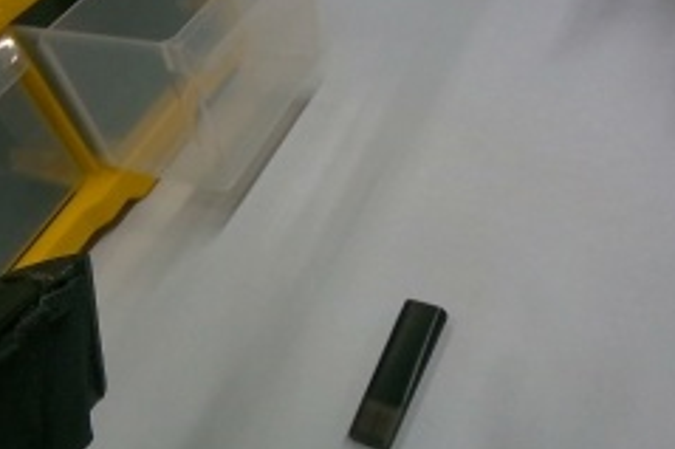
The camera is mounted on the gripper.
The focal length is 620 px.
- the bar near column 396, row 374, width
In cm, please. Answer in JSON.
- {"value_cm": 1.8}
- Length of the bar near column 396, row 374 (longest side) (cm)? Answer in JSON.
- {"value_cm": 6.1}
